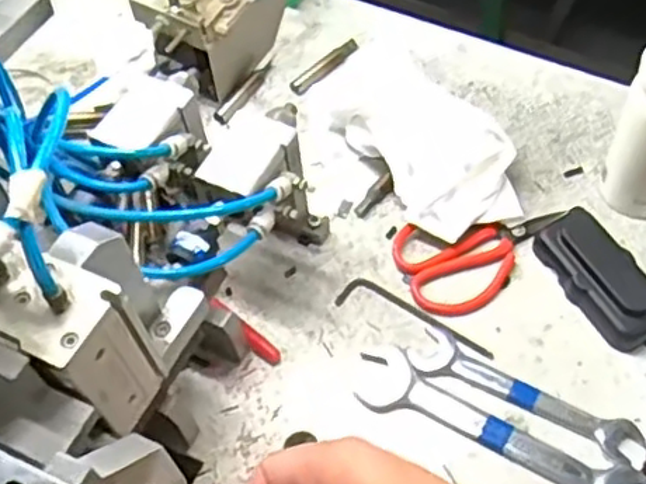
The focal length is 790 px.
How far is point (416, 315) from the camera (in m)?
0.543
